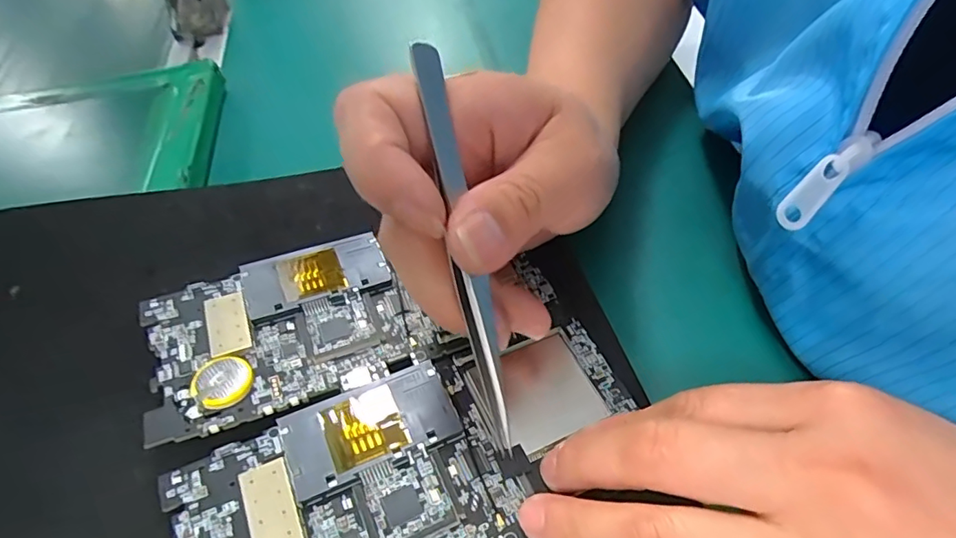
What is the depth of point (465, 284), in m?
0.160
